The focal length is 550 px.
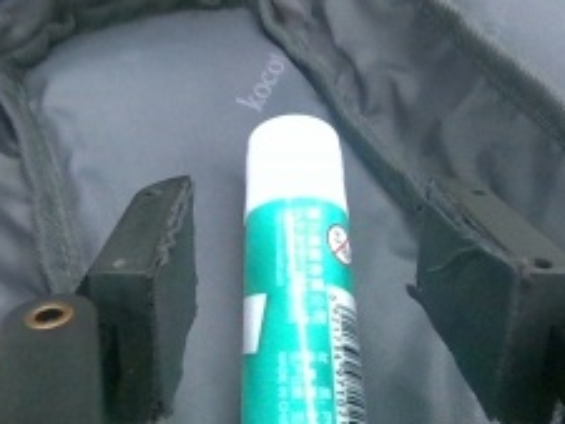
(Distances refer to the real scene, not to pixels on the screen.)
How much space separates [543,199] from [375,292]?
4.5 centimetres

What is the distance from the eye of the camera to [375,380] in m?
0.127

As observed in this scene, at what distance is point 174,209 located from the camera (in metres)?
0.089

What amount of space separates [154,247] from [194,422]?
6.3 cm

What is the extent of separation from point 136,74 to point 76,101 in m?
0.022

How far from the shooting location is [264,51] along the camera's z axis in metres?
0.185

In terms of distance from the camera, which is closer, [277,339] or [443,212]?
[443,212]

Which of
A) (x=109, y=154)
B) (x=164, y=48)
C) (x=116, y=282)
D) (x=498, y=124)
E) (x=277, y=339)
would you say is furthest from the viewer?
(x=164, y=48)

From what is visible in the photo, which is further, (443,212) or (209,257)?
(209,257)

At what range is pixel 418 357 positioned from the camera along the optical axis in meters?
0.131

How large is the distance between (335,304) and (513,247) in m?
0.048

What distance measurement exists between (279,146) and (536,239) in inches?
2.87

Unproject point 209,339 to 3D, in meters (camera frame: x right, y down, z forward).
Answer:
(-0.018, 0.031, 0.133)

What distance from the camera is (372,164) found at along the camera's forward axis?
16.0 cm

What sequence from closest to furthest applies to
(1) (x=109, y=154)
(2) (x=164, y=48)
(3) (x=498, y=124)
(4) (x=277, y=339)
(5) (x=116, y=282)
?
1. (5) (x=116, y=282)
2. (4) (x=277, y=339)
3. (3) (x=498, y=124)
4. (1) (x=109, y=154)
5. (2) (x=164, y=48)

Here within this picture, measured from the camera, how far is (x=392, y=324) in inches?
5.31

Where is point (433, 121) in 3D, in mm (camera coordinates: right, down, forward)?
(43, -26, 155)

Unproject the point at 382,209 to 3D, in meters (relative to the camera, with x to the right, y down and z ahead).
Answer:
(0.028, -0.001, 0.154)

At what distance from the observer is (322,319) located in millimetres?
112

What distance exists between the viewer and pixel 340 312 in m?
0.115

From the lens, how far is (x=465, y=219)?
0.277 ft

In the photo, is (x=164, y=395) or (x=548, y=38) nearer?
(x=164, y=395)

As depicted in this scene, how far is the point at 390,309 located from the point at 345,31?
94 millimetres
